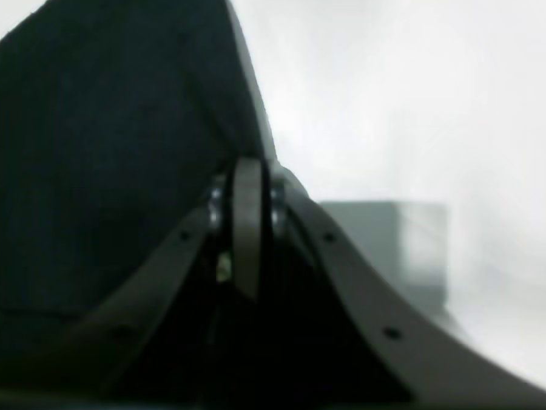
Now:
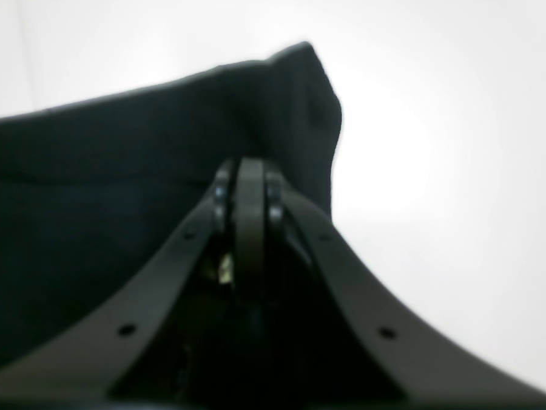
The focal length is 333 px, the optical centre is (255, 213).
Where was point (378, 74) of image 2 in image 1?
out of view
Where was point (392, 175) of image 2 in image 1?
out of view
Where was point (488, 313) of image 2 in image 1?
out of view
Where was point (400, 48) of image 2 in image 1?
out of view
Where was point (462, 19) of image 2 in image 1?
out of view
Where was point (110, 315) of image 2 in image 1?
on the gripper
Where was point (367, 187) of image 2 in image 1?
out of view
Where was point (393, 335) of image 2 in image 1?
on the gripper
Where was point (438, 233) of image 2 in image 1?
out of view
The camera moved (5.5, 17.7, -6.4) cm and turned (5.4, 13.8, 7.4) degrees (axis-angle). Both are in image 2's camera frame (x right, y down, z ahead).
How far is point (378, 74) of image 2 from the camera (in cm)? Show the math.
In image 1: out of view, so can't triangulate
Estimated depth ≈ 19.9 cm
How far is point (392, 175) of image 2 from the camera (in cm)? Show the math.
In image 1: out of view, so can't triangulate
Estimated depth ≈ 19.8 cm
